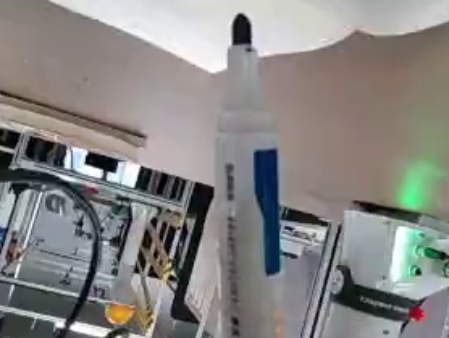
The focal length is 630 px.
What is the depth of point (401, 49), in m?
0.254
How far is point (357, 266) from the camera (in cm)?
87.9
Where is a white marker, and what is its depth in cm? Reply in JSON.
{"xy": [247, 139], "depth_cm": 12.7}
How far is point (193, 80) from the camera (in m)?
0.415
